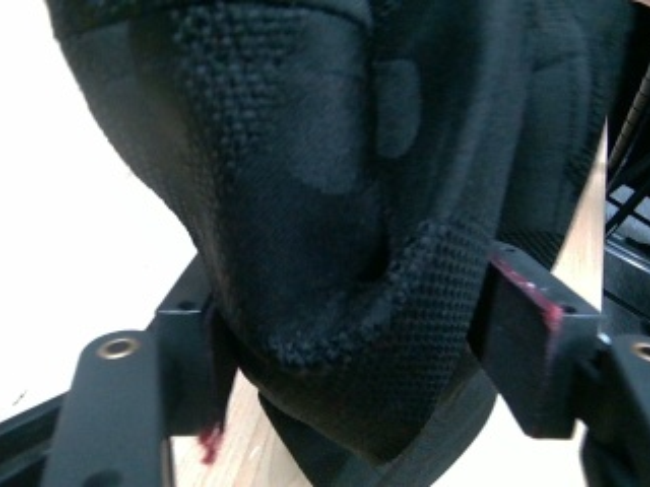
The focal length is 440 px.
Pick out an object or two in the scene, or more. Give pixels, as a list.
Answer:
- bag (330, 173)

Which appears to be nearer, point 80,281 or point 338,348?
point 338,348

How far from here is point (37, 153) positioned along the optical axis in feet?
0.78

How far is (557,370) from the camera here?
7.1 cm

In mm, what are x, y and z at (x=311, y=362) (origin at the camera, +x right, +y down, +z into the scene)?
(-3, 22, 81)

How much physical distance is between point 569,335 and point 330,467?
0.12m

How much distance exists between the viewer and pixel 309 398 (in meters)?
0.09

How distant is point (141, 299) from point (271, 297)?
15.4 centimetres

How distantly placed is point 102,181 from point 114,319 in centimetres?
8.4

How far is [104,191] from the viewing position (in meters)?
0.24

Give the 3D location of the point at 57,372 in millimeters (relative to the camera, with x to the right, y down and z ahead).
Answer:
(-114, 55, 183)

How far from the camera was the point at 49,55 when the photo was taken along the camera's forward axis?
0.28 m

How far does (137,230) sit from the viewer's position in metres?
0.23

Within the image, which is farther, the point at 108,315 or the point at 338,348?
the point at 108,315

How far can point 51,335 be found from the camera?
19.0 centimetres

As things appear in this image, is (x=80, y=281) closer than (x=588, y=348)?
No

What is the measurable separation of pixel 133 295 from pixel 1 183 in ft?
0.31

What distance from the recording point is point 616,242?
3.829ft
